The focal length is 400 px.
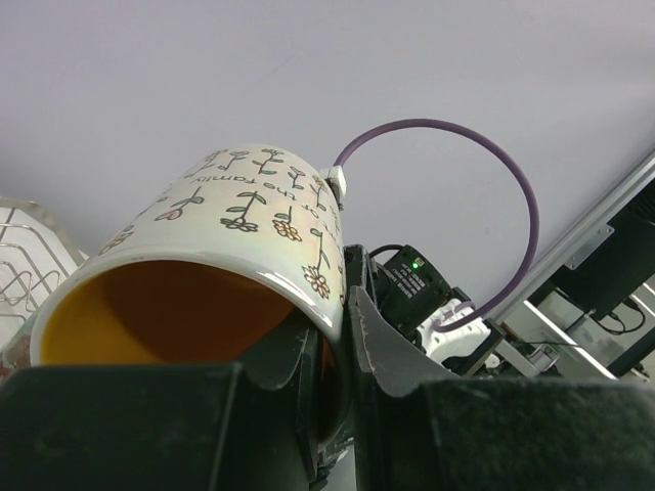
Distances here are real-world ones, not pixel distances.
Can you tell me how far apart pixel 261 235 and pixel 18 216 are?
692 millimetres

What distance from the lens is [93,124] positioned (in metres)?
0.661

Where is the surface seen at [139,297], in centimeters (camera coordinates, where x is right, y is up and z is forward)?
(-7.3, -1.9, 14.9)

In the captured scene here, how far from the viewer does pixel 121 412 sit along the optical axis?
3.1 cm

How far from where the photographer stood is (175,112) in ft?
2.157

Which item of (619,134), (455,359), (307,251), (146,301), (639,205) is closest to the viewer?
(307,251)

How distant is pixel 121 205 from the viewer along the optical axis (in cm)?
70.1

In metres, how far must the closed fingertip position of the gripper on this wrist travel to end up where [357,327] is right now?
0.047

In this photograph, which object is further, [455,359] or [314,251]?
[455,359]

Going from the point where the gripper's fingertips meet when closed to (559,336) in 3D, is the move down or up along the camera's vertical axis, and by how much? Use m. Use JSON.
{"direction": "down", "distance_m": 0.167}

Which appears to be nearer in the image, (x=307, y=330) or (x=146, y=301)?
(x=307, y=330)

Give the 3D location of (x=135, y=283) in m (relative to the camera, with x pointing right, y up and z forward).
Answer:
(-0.073, -0.014, 0.147)

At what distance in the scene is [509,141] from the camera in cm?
67.8

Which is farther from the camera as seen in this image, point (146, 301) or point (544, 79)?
point (544, 79)

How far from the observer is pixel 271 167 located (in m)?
0.166

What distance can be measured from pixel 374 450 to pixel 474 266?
0.731m

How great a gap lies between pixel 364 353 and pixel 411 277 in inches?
9.18

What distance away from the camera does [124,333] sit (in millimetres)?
140

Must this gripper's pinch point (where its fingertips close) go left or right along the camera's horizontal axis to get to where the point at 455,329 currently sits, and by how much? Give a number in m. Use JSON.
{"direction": "right", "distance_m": 0.144}

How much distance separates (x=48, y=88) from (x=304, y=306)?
755 millimetres

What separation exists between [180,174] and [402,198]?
1.273 feet

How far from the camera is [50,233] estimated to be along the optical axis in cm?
63.8

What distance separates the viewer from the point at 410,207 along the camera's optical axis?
27.93 inches

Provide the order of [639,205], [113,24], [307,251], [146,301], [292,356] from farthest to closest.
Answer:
1. [639,205]
2. [113,24]
3. [146,301]
4. [307,251]
5. [292,356]

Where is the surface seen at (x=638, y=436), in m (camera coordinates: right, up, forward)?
(0.023, -0.014, 0.030)

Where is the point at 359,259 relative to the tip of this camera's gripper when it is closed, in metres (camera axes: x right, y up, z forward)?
(0.015, 0.012, 0.083)

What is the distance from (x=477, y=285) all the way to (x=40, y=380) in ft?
2.582
